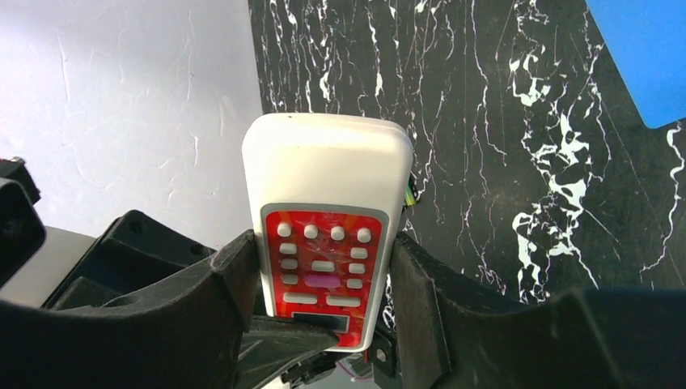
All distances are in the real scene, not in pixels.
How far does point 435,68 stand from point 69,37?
1.947 ft

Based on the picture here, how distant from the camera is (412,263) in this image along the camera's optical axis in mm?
104

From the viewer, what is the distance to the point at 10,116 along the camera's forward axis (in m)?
0.542

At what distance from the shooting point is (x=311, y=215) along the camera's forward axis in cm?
12.1

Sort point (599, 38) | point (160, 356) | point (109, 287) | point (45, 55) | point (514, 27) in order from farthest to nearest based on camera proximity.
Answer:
point (45, 55), point (514, 27), point (599, 38), point (109, 287), point (160, 356)

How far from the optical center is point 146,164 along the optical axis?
657mm

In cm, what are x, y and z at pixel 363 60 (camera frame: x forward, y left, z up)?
(44.4, -2.5, 17.4)

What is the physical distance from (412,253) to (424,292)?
0.028 metres

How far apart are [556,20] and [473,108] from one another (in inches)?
3.67

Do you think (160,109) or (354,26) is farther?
(160,109)

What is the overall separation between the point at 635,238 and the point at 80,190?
75.9 centimetres

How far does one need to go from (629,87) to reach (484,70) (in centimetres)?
11.2

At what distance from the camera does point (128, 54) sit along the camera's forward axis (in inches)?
24.14

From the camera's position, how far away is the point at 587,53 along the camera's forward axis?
0.805 ft

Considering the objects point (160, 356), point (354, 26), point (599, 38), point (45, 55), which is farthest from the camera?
point (45, 55)

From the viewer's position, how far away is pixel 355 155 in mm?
106

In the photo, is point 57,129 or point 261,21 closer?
point 57,129

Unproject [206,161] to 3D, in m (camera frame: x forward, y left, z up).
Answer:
(0.719, 0.281, 0.075)

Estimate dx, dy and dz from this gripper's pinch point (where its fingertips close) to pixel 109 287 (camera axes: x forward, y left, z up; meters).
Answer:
(0.019, 0.106, -0.026)

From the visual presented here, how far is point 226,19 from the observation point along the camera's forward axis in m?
0.695

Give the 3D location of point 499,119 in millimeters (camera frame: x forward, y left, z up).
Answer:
(310, -139, 70)

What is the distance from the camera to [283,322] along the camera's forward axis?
6.30 inches

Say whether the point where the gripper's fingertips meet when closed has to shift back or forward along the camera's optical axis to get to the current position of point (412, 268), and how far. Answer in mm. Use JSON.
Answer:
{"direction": "back", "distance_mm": 49}

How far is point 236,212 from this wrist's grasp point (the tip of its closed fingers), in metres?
0.663

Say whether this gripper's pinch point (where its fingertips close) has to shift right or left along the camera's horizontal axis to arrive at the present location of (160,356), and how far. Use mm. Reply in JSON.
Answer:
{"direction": "left", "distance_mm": 24}

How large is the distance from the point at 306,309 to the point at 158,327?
0.100m
